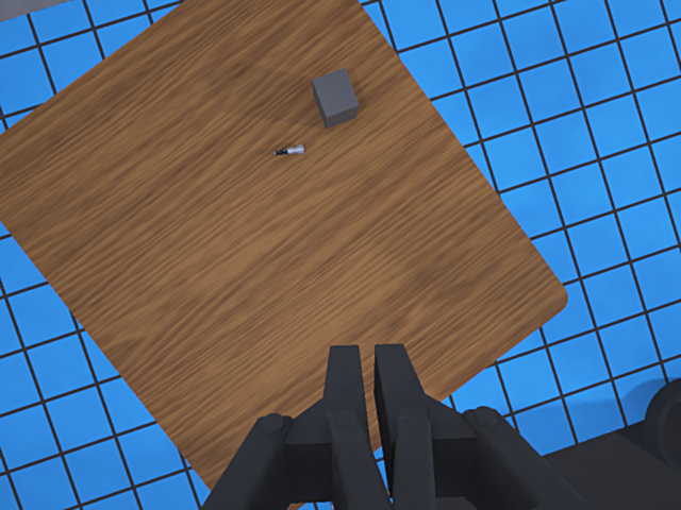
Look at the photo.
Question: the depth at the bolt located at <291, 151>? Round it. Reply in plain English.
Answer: I'd say 42 cm.

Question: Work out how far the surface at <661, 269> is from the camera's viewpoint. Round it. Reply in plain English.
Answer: 44 cm from the camera.

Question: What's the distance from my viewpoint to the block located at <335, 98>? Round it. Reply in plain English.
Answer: The camera is 38 cm from the block located at <335, 98>.

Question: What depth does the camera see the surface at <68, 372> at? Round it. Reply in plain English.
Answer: Around 42 cm.

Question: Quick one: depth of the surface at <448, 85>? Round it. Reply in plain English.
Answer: Depth: 43 cm.

